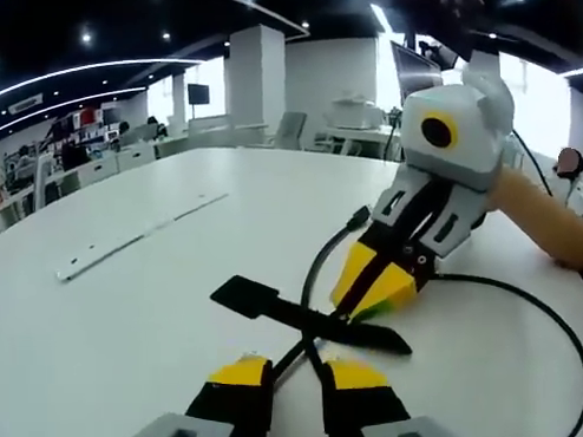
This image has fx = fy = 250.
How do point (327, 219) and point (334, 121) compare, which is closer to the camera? Point (327, 219).
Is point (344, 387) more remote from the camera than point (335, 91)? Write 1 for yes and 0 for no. 0
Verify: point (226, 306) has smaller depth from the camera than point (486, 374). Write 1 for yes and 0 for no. 0
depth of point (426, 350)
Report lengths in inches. 4.9 inches.
